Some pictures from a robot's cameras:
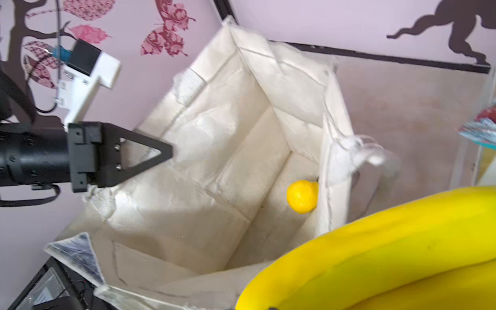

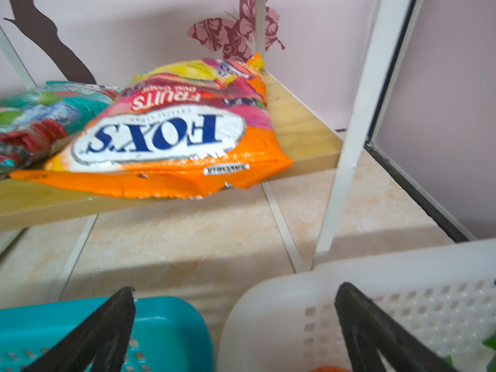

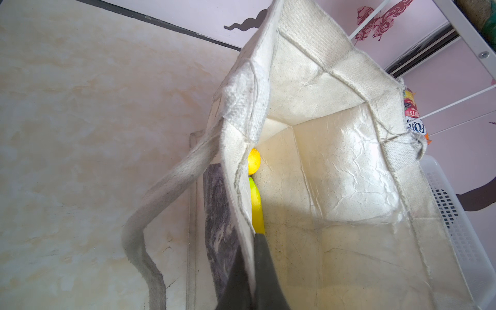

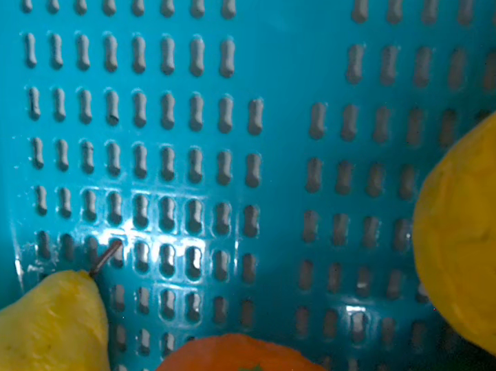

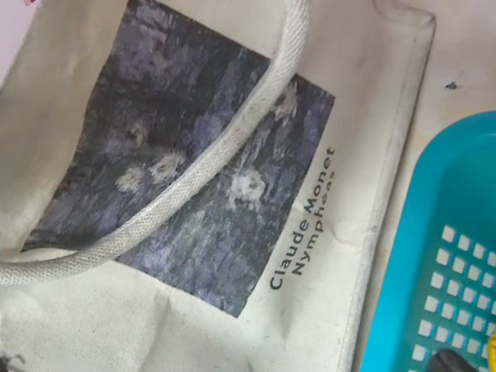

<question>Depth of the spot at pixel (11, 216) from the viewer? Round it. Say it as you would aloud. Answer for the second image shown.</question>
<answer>ten centimetres</answer>
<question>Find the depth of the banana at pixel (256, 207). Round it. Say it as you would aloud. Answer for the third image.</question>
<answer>thirty-four centimetres</answer>
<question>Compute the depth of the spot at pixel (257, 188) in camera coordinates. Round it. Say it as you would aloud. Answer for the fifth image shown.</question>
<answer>twenty-nine centimetres</answer>
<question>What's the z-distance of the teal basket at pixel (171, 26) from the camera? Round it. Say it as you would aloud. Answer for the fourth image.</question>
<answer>fourteen centimetres</answer>
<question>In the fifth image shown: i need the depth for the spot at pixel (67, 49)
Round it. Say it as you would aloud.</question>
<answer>eighteen centimetres</answer>
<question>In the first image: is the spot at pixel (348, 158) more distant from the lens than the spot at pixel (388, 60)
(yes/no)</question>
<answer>no</answer>
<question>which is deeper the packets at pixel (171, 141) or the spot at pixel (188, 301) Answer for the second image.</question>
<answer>the spot at pixel (188, 301)</answer>
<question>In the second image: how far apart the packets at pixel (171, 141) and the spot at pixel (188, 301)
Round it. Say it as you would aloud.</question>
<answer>eighteen centimetres</answer>
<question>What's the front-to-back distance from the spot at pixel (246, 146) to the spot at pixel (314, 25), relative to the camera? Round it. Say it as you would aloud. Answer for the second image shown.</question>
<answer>thirty centimetres</answer>
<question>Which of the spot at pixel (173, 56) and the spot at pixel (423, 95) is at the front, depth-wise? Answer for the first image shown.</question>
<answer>the spot at pixel (423, 95)</answer>
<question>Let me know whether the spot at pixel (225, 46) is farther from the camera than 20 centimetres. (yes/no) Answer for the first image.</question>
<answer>yes</answer>
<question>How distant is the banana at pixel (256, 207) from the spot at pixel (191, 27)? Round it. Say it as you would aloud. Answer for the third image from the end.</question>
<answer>forty-eight centimetres</answer>
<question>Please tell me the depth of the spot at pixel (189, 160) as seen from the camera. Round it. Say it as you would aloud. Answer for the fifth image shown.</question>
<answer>twenty-four centimetres</answer>
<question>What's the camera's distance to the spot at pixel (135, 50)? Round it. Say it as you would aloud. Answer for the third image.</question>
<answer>thirty-eight centimetres</answer>
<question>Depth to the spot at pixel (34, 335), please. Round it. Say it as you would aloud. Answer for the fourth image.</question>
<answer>thirteen centimetres</answer>
